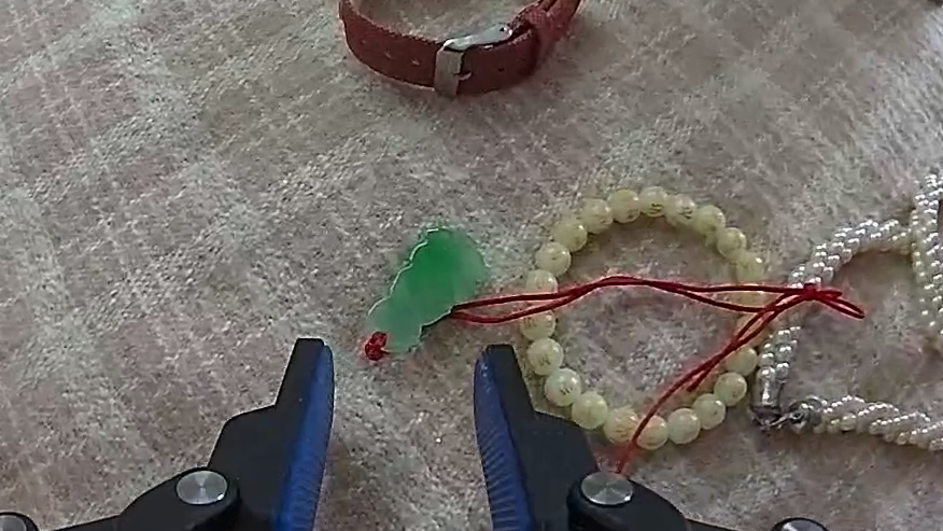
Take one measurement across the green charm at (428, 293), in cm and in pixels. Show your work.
Real size: about 3.1 cm
Endpoints: (390, 352), (467, 236)
Size in pixels = sqrt((467 - 390)^2 + (352 - 236)^2) = 139 px
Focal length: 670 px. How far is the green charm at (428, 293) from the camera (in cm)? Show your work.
Depth = focal length * real size / size in pixels = 670 * 3.1 / 139 = 14.9 cm
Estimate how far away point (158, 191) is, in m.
0.153
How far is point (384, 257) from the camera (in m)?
0.147
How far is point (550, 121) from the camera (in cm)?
16.2
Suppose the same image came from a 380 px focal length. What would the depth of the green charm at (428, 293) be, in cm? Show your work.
Depth = focal length * real size / size in pixels = 380 * 3.1 / 139 = 8.5 cm
